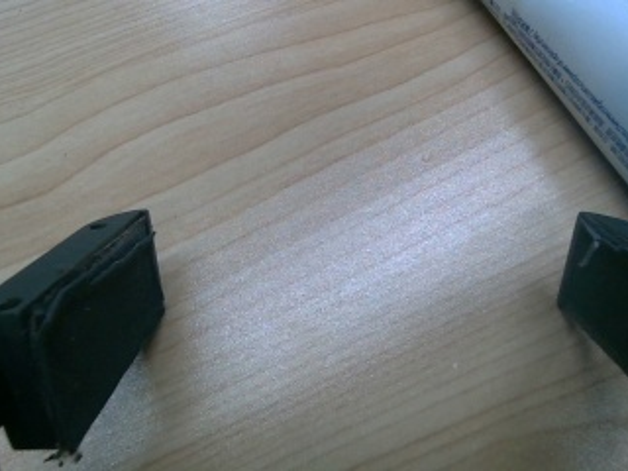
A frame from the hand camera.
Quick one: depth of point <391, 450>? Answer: 8.7 cm.
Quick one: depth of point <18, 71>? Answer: 12.9 cm.
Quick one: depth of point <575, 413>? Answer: 8.8 cm.
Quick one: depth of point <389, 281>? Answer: 10.1 cm.
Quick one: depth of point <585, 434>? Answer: 8.7 cm.
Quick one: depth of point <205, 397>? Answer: 9.2 cm.
